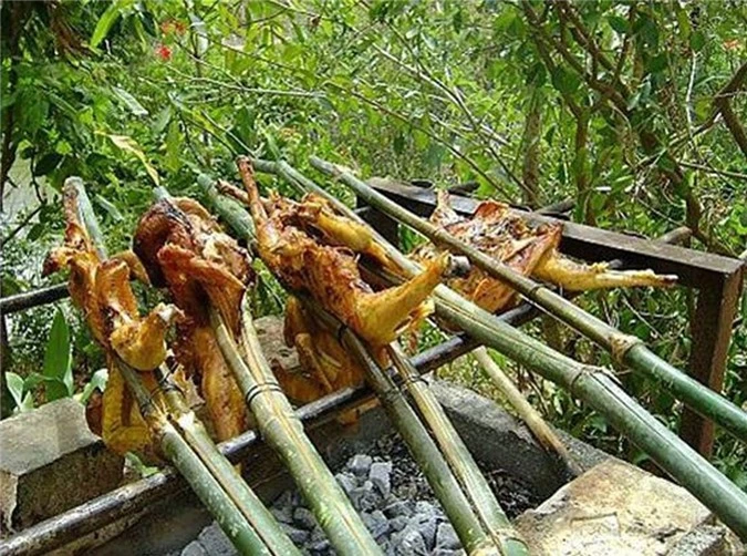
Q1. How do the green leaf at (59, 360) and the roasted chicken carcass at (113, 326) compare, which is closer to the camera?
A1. the roasted chicken carcass

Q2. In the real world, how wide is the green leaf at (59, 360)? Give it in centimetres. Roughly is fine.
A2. about 5 cm

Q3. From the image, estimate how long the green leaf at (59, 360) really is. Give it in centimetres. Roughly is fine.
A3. about 18 cm

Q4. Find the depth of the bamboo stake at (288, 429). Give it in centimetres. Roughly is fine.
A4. about 160 cm

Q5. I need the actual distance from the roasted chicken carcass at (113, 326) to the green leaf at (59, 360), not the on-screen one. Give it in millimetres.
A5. about 1062 mm

